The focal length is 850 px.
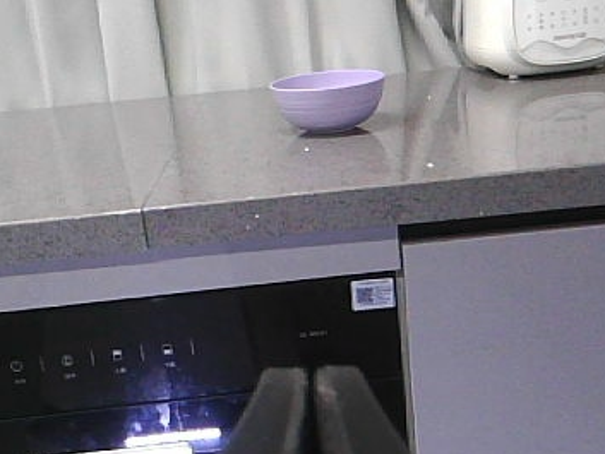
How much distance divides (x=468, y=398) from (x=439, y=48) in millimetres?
697

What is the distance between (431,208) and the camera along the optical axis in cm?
76.8

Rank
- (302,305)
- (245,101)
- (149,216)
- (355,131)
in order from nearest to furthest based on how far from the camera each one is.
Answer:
(149,216) < (302,305) < (355,131) < (245,101)

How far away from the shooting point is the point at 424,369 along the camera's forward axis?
835 millimetres

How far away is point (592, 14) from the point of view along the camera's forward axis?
1147 mm

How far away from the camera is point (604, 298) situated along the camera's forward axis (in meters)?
0.811

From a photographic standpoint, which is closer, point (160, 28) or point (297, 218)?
point (297, 218)

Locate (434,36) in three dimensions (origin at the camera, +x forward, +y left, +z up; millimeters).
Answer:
(1364, -211, 304)

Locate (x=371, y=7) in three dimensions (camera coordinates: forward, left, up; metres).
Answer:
(1.346, -0.108, 0.345)

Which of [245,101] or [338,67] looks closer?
[245,101]

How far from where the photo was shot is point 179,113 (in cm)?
121.1

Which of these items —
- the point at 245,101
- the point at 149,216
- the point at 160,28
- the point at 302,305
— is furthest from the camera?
the point at 160,28

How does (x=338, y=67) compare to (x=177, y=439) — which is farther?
(x=338, y=67)

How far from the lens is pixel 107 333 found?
2.683 ft

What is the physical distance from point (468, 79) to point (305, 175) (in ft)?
1.720

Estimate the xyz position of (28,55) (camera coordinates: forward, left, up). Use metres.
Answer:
(1.376, 0.436, 0.273)

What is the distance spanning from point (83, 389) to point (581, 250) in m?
0.491

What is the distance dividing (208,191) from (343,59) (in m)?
0.646

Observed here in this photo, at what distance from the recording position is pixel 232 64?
1378 mm

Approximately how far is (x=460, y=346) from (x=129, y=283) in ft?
1.049

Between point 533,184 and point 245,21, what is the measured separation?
0.722 metres

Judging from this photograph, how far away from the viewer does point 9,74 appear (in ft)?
4.527

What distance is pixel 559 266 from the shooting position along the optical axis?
79.9 cm
